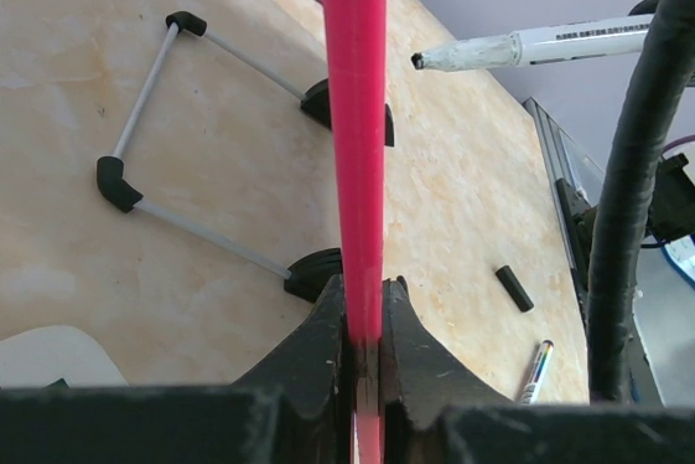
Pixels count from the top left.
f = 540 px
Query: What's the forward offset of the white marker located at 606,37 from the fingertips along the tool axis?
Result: 63 mm
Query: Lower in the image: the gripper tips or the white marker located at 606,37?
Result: the gripper tips
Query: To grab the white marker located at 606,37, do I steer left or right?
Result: right
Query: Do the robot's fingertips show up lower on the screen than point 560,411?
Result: no
